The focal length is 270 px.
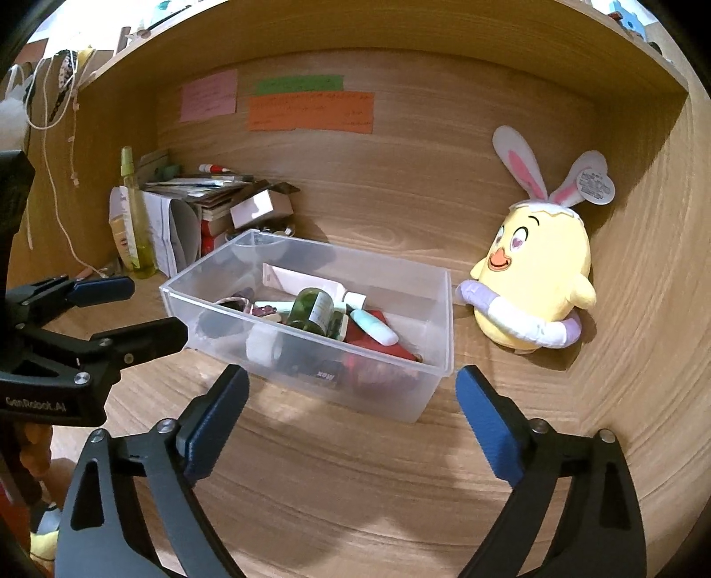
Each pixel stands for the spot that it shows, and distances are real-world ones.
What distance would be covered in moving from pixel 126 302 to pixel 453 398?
0.443 m

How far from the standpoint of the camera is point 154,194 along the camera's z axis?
0.990 ft

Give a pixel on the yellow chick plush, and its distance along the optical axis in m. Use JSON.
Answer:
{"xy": [538, 276], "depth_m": 0.224}

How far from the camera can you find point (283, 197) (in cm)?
39.9

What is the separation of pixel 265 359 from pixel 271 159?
331 millimetres

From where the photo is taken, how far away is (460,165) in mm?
324

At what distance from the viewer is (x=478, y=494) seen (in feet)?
0.496

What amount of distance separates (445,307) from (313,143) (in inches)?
12.04

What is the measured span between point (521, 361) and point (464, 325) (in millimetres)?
89

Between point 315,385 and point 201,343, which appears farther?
point 201,343

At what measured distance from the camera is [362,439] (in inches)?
7.77

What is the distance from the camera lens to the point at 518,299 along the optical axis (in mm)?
234

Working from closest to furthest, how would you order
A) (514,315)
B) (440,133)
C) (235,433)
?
1. (235,433)
2. (514,315)
3. (440,133)

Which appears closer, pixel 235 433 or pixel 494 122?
pixel 235 433

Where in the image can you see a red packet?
(362, 339)

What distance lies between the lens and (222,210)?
0.367 meters

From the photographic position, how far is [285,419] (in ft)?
0.679

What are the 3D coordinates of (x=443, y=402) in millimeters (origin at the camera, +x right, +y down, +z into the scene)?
(86, 99, 231)

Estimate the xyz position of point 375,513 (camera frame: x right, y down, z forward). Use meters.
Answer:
(0.017, 0.149, 0.143)
